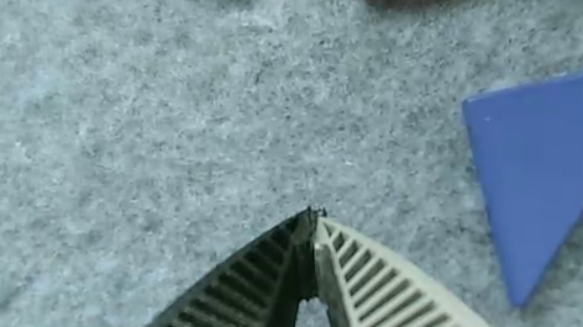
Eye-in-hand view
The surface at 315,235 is 0.7 in above the table.
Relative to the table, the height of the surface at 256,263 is 1.1 in.
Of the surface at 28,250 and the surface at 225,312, the surface at 28,250 is lower.
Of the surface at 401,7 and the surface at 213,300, the surface at 213,300 is higher.
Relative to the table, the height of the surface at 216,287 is 1.5 in.
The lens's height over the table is 5.2 in.
